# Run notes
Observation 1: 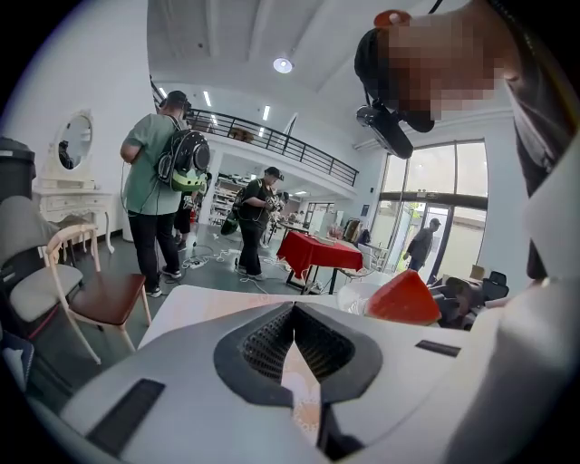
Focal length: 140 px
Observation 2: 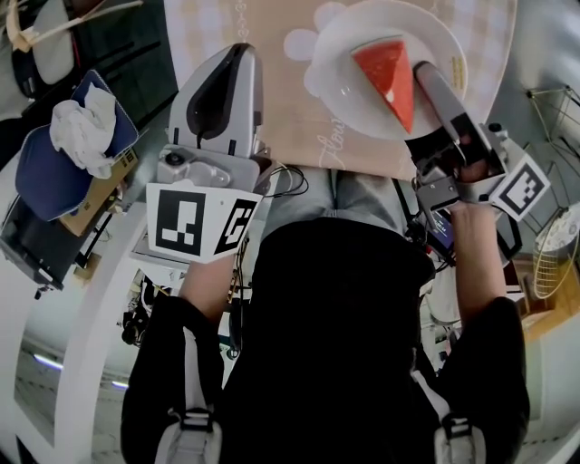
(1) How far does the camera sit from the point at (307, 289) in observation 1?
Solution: 6.0 feet
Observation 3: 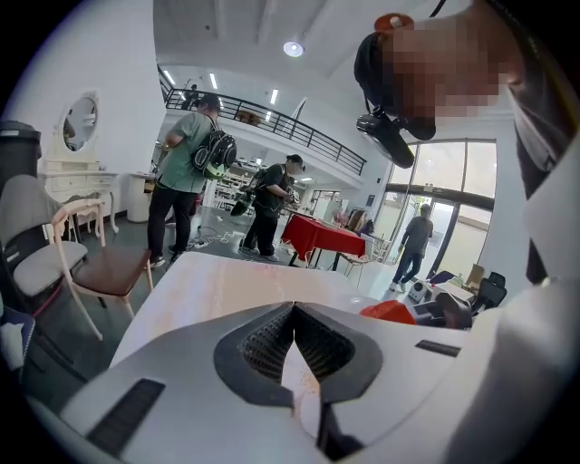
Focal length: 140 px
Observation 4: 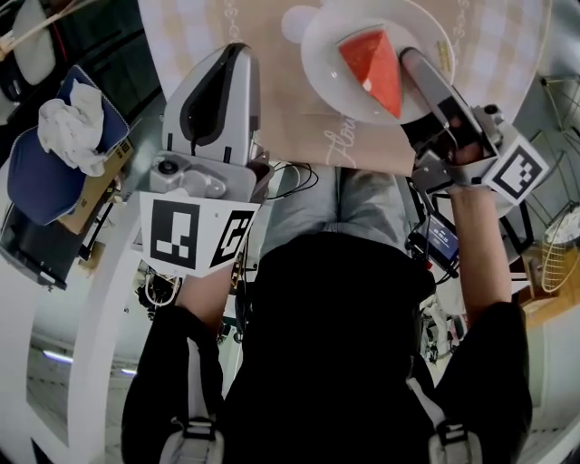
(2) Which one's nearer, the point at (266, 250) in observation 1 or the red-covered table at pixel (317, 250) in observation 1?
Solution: the red-covered table at pixel (317, 250) in observation 1
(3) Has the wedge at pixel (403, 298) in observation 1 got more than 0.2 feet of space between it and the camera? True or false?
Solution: true
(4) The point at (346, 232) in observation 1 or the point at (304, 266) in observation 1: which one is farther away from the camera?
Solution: the point at (346, 232) in observation 1
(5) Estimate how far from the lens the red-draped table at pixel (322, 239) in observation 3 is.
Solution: 4.4 feet
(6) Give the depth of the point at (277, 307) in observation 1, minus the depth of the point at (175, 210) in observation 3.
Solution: -3.4 feet
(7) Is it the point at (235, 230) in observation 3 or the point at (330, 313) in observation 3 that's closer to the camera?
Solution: the point at (330, 313) in observation 3
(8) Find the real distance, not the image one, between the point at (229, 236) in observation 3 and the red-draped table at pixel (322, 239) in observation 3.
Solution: 5.8 feet
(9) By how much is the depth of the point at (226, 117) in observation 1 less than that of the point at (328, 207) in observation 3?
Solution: 7.3 feet
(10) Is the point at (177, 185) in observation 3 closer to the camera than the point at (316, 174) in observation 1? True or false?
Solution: true
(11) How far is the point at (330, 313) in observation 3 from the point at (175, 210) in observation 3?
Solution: 5.3 feet
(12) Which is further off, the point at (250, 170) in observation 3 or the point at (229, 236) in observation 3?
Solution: the point at (250, 170) in observation 3
